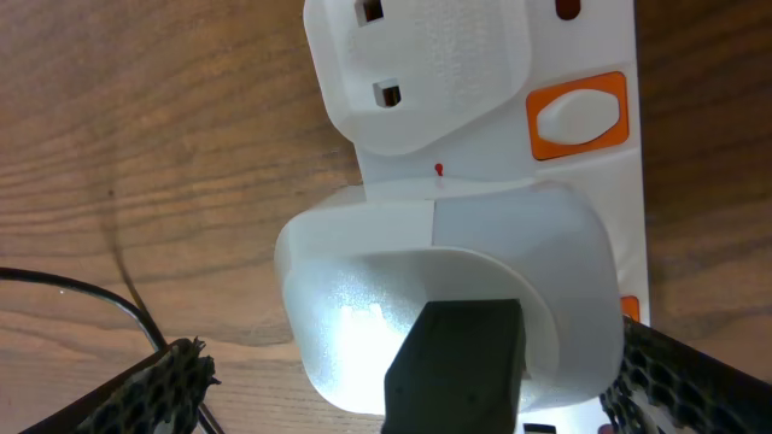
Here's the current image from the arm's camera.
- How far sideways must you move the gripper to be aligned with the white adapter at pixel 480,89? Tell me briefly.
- Roughly 2.1 cm to the right for the white adapter.
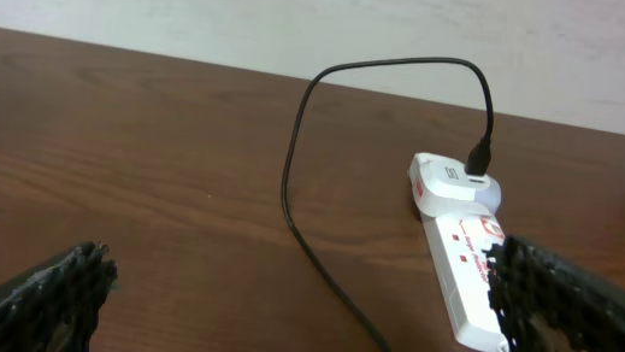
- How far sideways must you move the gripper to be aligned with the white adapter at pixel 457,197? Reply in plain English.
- Roughly 13.8 cm to the right for the white adapter at pixel 457,197.
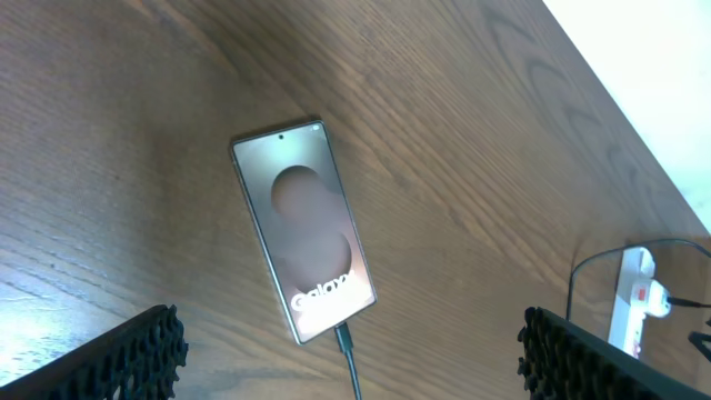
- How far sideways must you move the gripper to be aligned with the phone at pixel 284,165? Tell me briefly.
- Roughly 5.5 cm to the left for the phone.
